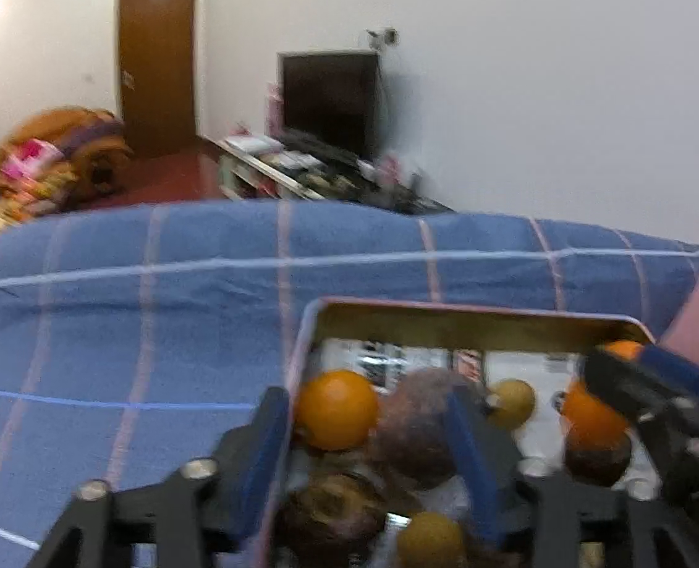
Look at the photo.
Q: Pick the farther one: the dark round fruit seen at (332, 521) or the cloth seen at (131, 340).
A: The cloth.
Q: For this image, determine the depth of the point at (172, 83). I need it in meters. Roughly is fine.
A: 3.40 m.
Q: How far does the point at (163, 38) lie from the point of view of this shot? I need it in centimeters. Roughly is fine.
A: 306 cm.
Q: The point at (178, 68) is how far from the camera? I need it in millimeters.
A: 3358 mm.
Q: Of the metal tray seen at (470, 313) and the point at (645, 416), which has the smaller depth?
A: The point at (645, 416).
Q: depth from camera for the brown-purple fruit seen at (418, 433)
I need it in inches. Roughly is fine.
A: 5 in.
